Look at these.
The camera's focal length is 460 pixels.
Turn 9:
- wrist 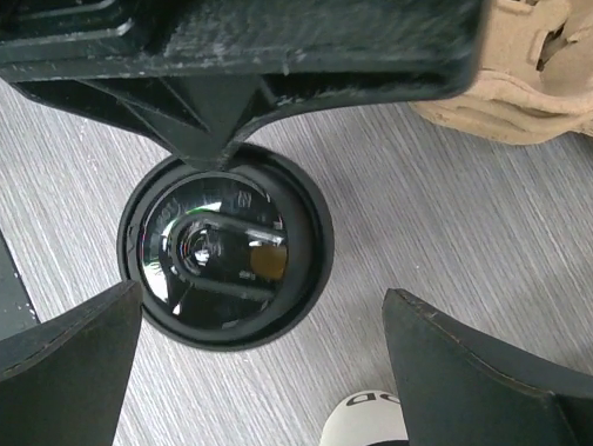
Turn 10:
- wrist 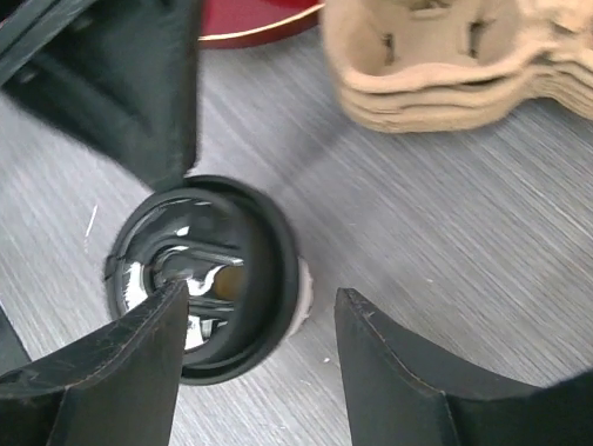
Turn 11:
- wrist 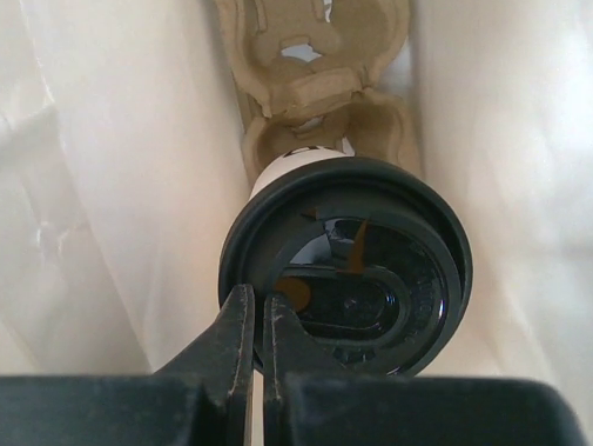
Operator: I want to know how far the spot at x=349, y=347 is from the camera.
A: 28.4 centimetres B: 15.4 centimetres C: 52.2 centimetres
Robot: B: 15.4 centimetres
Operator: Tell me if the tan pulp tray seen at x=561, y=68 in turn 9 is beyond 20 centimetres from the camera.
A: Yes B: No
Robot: A: Yes
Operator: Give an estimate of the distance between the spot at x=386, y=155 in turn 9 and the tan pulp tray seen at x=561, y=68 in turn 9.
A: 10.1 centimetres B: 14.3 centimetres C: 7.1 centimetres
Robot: A: 10.1 centimetres
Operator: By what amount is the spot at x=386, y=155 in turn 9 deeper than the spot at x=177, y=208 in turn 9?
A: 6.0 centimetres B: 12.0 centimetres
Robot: B: 12.0 centimetres
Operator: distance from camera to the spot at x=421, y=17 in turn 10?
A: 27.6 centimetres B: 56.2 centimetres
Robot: A: 27.6 centimetres
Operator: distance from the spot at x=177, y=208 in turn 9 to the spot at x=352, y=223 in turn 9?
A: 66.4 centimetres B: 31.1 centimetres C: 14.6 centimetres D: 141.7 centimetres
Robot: C: 14.6 centimetres
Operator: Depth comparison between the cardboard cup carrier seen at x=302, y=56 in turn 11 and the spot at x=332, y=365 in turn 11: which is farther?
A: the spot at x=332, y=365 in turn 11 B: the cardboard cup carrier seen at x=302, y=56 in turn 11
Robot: B: the cardboard cup carrier seen at x=302, y=56 in turn 11
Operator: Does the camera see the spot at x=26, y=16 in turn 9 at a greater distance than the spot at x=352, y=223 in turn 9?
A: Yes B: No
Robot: B: No
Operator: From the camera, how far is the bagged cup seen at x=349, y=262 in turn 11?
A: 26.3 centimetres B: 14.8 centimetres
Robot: B: 14.8 centimetres
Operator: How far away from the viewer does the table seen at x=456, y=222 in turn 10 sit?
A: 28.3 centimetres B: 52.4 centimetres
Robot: A: 28.3 centimetres
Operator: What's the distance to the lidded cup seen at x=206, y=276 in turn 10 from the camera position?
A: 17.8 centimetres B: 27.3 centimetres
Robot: A: 17.8 centimetres
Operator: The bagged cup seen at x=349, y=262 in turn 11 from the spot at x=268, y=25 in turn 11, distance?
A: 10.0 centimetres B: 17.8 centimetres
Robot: B: 17.8 centimetres
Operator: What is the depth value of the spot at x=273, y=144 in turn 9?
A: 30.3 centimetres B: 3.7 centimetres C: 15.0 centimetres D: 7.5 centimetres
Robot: A: 30.3 centimetres
